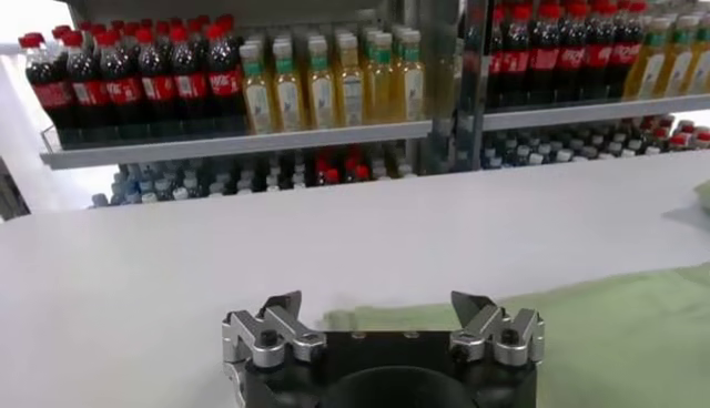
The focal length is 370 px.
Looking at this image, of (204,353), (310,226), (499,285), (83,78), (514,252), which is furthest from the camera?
(83,78)

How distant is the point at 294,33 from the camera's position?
2.859 feet

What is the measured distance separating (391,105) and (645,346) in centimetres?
74.6

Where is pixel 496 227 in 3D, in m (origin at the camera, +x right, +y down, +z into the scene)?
(0.129, 0.016, 0.334)

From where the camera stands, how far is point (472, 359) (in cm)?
16.3

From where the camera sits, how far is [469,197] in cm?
38.6

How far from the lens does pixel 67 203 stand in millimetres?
1415

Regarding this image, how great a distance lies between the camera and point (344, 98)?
84.7 cm

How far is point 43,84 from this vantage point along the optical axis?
0.754 metres

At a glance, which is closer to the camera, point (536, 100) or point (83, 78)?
point (83, 78)

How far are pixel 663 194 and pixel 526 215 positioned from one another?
15.8 cm

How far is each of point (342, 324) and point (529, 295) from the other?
0.439 feet

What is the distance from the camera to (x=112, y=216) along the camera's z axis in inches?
15.09

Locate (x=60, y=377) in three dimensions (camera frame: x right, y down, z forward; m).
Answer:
(-0.175, 0.100, 0.216)

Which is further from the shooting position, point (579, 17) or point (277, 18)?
point (277, 18)

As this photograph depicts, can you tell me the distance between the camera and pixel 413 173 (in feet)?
3.423

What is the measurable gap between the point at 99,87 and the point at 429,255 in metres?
0.821

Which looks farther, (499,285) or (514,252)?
(514,252)

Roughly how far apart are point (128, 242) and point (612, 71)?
1.097 meters

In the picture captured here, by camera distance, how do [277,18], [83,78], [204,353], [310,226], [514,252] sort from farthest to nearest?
[277,18], [83,78], [310,226], [514,252], [204,353]

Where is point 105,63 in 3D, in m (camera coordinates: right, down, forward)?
(-0.518, -0.303, 0.753)

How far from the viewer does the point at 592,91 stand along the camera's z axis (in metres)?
0.927

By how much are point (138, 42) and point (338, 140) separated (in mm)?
474
